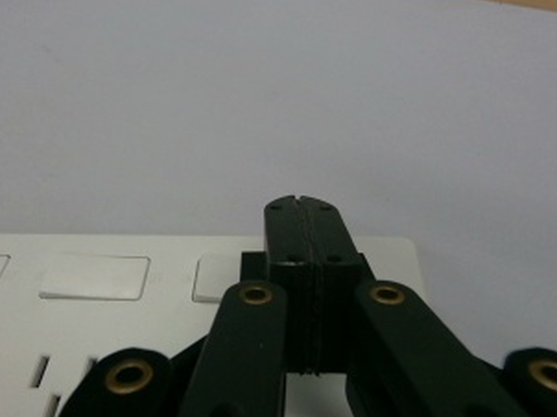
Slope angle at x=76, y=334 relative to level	0 degrees
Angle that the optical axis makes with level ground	51 degrees
